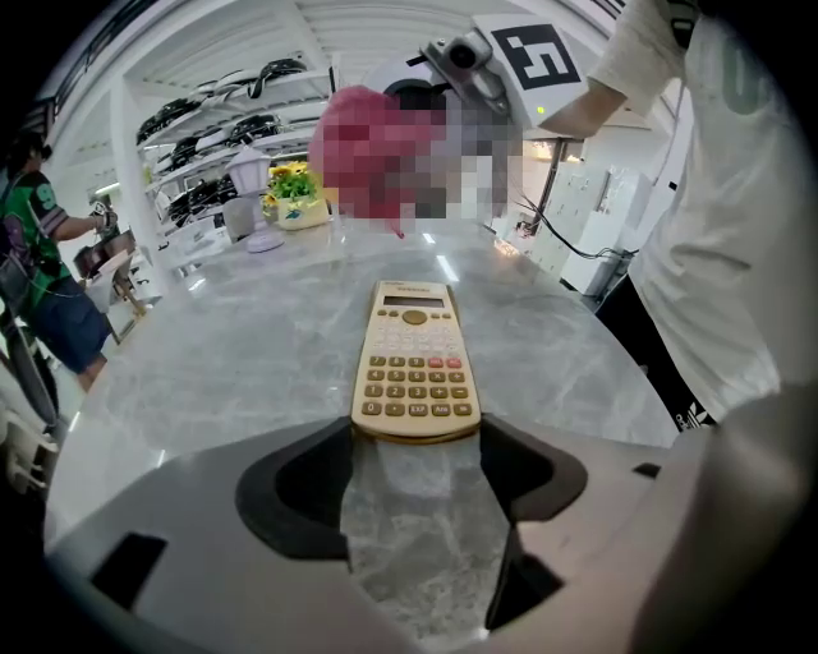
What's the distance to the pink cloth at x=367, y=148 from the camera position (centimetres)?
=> Roughly 7.7 centimetres
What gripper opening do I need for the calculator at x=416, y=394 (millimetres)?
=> Roughly 71 millimetres
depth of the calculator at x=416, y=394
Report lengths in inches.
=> Roughly 4.1 inches
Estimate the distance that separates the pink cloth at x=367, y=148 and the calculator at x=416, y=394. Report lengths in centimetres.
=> Roughly 13.4 centimetres
